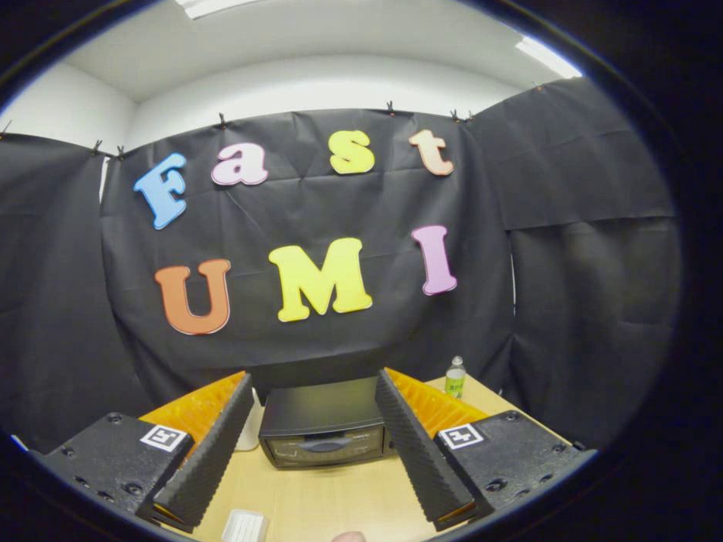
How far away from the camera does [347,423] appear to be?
0.42 m

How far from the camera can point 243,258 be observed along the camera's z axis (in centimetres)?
81.7

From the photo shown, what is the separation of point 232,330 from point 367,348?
49.3cm

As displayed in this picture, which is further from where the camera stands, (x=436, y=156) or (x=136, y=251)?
(x=436, y=156)

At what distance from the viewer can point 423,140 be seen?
102.4cm

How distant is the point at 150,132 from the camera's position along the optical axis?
70.9 cm

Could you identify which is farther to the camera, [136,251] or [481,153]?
[481,153]

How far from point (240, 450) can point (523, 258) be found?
4.458 feet

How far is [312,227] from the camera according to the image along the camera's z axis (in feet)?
2.94

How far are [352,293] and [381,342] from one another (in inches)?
9.31

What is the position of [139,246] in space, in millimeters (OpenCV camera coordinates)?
(-854, -121, 678)

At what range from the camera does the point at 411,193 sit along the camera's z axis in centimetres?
98.6

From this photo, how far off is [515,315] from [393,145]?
1.08 m

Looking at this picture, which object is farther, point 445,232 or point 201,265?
point 445,232

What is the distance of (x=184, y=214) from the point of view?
754 millimetres

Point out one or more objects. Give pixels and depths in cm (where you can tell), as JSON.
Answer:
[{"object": "toaster oven", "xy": [325, 432], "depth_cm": 39.1}, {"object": "desk", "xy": [325, 498]}, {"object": "small clear bottle", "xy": [455, 378]}, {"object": "small white ribbed tray", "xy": [244, 529]}]

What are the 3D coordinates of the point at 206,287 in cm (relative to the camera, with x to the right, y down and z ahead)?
(-54.4, 6.7, 75.9)

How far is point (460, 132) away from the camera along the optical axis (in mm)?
1046
